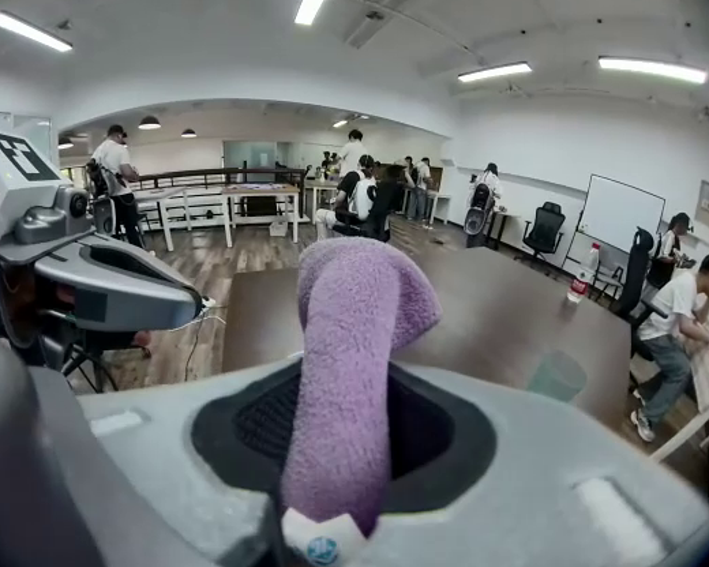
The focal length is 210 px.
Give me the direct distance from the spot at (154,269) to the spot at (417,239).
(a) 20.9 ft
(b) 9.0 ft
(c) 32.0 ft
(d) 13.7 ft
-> (d)
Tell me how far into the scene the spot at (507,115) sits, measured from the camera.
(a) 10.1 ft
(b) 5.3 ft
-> (a)
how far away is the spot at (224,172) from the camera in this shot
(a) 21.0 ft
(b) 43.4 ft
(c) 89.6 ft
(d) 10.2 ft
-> (d)
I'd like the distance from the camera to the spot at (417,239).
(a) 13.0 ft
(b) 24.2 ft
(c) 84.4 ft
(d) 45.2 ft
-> (a)
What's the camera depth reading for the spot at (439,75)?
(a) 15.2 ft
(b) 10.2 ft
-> (b)
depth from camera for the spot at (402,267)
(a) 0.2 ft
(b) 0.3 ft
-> (b)
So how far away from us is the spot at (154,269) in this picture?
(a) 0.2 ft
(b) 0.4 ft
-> (b)
